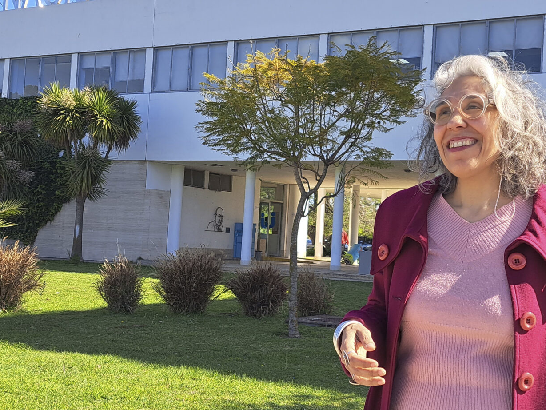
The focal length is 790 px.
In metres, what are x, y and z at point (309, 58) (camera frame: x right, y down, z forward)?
(0.95, -3.78, 20.21)

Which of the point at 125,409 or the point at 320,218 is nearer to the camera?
the point at 125,409

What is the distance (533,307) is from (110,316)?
9696 mm

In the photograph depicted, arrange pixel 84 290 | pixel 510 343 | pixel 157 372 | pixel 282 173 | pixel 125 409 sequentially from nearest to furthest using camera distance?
pixel 510 343
pixel 125 409
pixel 157 372
pixel 84 290
pixel 282 173

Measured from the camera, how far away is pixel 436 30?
1911cm

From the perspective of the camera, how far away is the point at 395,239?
1988 millimetres

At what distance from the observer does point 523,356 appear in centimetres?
170

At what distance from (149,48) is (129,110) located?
7.76 ft

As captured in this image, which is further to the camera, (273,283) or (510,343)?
(273,283)

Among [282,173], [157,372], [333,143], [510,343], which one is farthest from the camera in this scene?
[282,173]

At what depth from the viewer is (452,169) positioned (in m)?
1.95

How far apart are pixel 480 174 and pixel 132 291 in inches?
388

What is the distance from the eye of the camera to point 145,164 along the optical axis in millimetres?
24314

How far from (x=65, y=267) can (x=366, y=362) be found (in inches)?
790

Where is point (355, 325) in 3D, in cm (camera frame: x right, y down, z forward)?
(20, 29, 185)

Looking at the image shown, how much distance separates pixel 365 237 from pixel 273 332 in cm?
3557

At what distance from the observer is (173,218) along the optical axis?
24.6 metres

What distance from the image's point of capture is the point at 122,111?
2254cm

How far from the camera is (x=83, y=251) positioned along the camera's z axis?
84.2 feet

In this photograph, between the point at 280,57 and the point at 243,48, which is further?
the point at 243,48

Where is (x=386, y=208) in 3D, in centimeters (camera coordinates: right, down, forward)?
(30, 1, 209)

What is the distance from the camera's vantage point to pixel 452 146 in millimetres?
1979

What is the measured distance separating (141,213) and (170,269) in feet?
43.5
